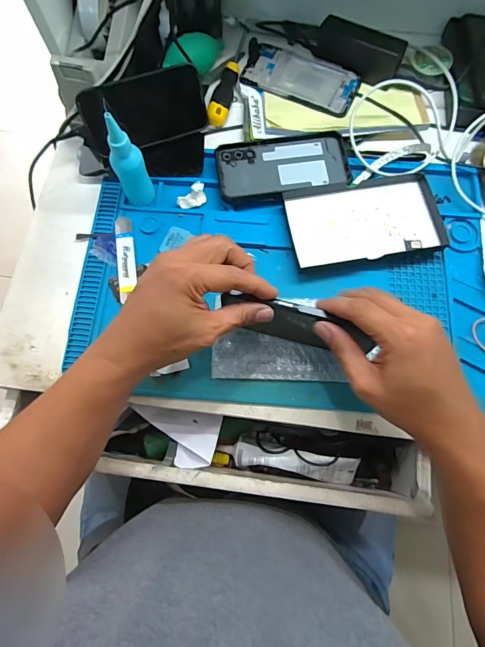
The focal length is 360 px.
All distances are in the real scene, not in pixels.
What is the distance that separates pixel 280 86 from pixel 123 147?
0.256m

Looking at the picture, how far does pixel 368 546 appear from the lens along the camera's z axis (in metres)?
0.506

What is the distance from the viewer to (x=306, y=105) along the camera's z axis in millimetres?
493

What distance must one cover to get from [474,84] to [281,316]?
404 millimetres

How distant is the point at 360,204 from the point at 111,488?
51.6 cm

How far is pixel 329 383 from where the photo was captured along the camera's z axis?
395 millimetres

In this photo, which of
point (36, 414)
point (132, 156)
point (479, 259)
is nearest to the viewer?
point (36, 414)

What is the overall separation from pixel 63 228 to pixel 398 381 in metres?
0.414

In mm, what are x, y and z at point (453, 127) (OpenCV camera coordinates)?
(268, -249, 463)

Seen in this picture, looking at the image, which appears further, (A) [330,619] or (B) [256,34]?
(B) [256,34]

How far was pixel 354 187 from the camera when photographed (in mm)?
454

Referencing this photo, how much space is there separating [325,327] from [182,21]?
1.545 ft

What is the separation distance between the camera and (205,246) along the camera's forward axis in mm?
309

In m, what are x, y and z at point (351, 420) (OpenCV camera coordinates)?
(0.116, 0.103, 0.388)

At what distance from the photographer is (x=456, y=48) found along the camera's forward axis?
20.06 inches

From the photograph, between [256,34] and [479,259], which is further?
[256,34]

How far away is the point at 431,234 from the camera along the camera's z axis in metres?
0.436

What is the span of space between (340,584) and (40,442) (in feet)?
0.901

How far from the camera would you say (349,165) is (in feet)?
1.515

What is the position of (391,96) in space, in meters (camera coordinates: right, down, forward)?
(0.204, -0.312, 0.502)

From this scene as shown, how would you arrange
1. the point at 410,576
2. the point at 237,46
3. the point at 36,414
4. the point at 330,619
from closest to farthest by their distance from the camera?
1. the point at 330,619
2. the point at 36,414
3. the point at 237,46
4. the point at 410,576

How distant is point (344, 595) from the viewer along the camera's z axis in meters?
0.293

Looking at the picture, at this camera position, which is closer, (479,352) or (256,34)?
(479,352)
